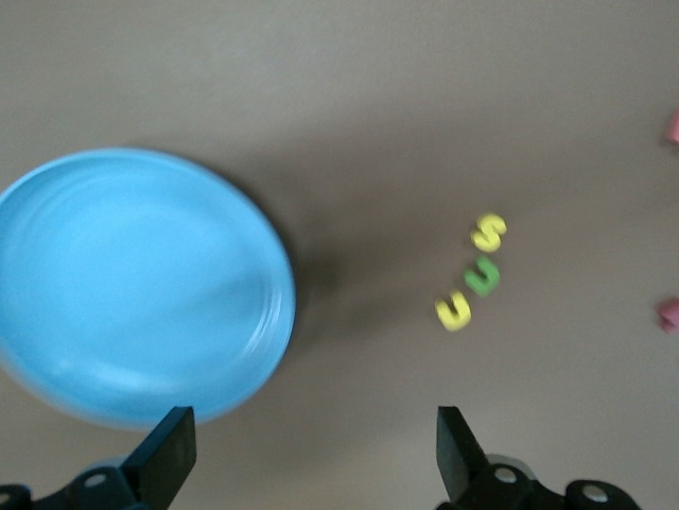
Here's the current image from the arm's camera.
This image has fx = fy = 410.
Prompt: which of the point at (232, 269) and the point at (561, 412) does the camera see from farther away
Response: point at (561, 412)

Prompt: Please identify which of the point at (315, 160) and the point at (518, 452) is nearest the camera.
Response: point at (315, 160)

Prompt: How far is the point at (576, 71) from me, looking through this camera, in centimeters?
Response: 27.6

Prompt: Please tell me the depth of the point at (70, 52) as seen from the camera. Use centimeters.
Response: 23.7

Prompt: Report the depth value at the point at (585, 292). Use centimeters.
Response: 33.6

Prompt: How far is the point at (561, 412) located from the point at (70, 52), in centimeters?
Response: 46.5

